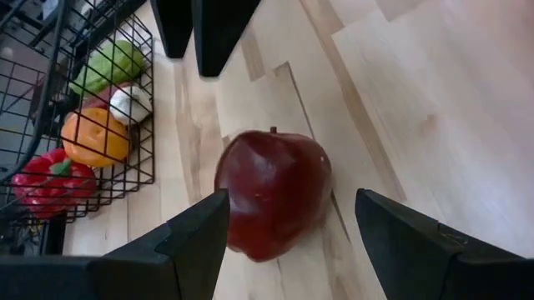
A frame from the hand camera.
Is the apple at a distance of less than 0.92 inches from the tips of the gripper fingers?
No.
